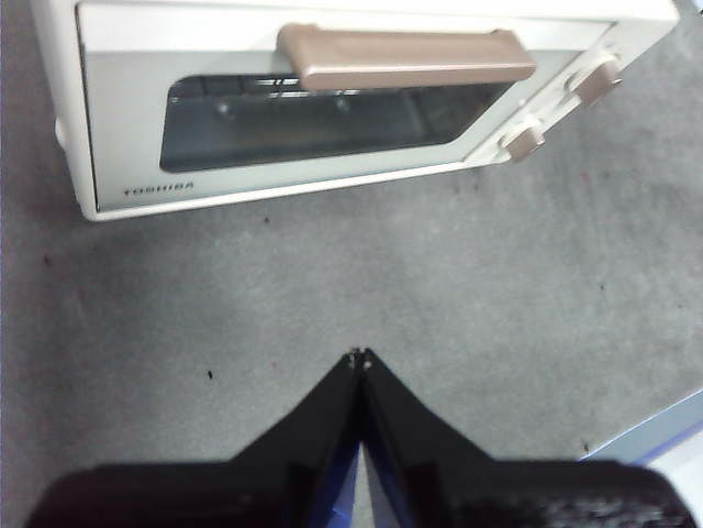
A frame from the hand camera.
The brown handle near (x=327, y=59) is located 14.4 cm from the end effector's fingertips.
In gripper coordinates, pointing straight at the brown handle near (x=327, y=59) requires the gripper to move up.
